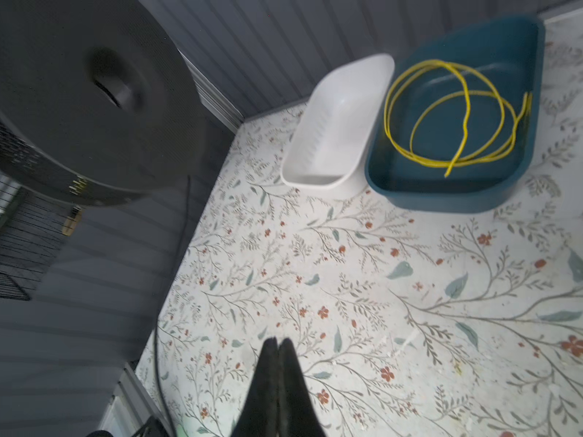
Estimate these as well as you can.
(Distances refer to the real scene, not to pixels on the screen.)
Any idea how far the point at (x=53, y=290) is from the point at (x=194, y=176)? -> It's about 41.5 cm.
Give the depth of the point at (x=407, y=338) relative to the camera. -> Close to 29.5 cm.
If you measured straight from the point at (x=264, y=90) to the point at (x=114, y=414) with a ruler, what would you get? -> approx 85.5 cm
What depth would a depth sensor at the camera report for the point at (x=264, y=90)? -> Depth: 68.5 cm.
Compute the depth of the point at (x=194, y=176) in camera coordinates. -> Around 73.8 cm.
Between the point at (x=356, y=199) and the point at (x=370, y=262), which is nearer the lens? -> That would be the point at (x=370, y=262).
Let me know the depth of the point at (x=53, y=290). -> Close to 50.5 cm.
